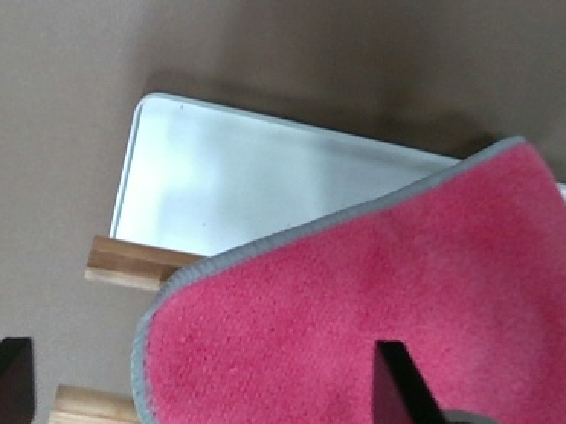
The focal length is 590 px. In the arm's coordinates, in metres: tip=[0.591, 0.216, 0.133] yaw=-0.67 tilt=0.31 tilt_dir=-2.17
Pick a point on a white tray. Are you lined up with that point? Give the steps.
White tray: pixel (218, 177)
Going straight down, the gripper lands at: (207, 298)
Offset right in the image ≈ 0.002 m
Offset up in the image ≈ -0.015 m (measured parallel to the ground, though from here the point appears above the landing spot)
Image right, in the arm's axes = (cos(yaw), sin(yaw)) = (cos(-0.67), sin(-0.67)) = (0.784, -0.621)
Image up, in the arm's axes = (-sin(yaw), cos(yaw)) = (0.621, 0.784)
Move = offset right × image right + offset up × image up = 0.002 × (0.784, -0.621) + (-0.015) × (0.621, 0.784) = (-0.008, -0.013) m
Goal = tip + move = (0.591, 0.216) + (-0.008, -0.013) = (0.583, 0.203) m
Distance to move = √((-0.008)² + (-0.013)²) = 0.015 m
Lined up (within 0.02 m)? 0.015 < 0.02, so yes
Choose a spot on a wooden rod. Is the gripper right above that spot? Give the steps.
Wooden rod: pixel (118, 261)
Going straight down, the gripper lands at: (207, 298)
Offset right in the image ≈ -0.029 m
Offset up in the image ≈ 0.008 m
Image right, in the arm's axes = (cos(yaw), sin(yaw)) = (cos(-0.67), sin(-0.67)) = (0.784, -0.621)
Image up, in the arm's axes = (-sin(yaw), cos(yaw)) = (0.621, 0.784)
Move = offset right × image right + offset up × image up = -0.029 × (0.784, -0.621) + 0.008 × (0.621, 0.784) = (-0.018, 0.024) m
Goal = tip + move = (0.591, 0.216) + (-0.018, 0.024) = (0.573, 0.240) m
Distance to move = √((-0.018)² + 0.024²) = 0.030 m
Lined up (within 0.02 m)? 0.030 ≥ 0.02, so no
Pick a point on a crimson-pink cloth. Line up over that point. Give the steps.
Crimson-pink cloth: pixel (470, 267)
Going straight down, the gripper lands at: (207, 298)
Offset right in the image ≈ 0.094 m
Offset up in the image ≈ -0.010 m (measured parallel to the ground, though from here the point appears above the landing spot)
Image right, in the arm's axes = (cos(yaw), sin(yaw)) = (cos(-0.67), sin(-0.67)) = (0.784, -0.621)
Image up, in the arm's axes = (-sin(yaw), cos(yaw)) = (0.621, 0.784)
Move = offset right × image right + offset up × image up = 0.094 × (0.784, -0.621) + (-0.010) × (0.621, 0.784) = (0.067, -0.066) m
Goal = tip + move = (0.591, 0.216) + (0.067, -0.066) = (0.658, 0.150) m
Distance to move = √(0.067² + (-0.066)²) = 0.094 m
Lined up before the move (within 0.02 m)? 0.094 ≥ 0.02, so no
